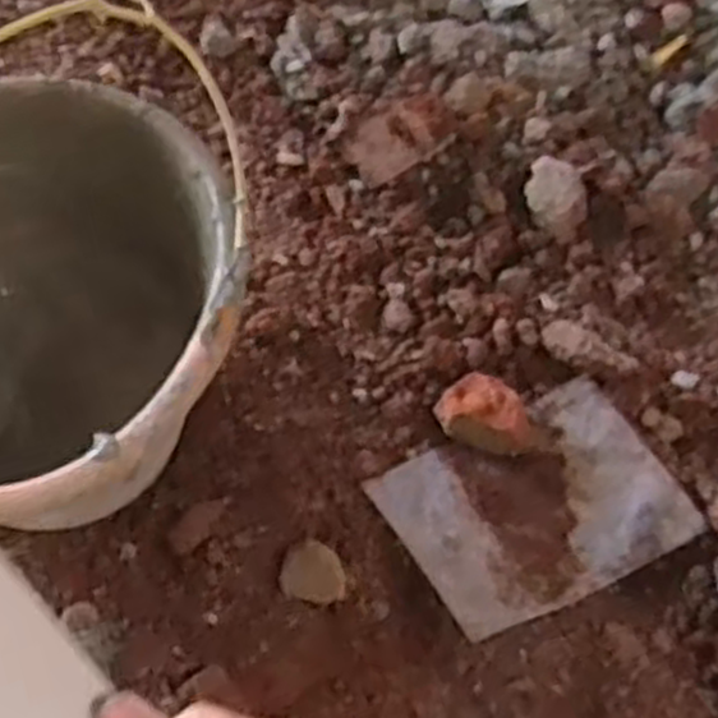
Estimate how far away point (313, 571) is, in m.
0.645
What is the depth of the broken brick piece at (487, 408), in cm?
71.3
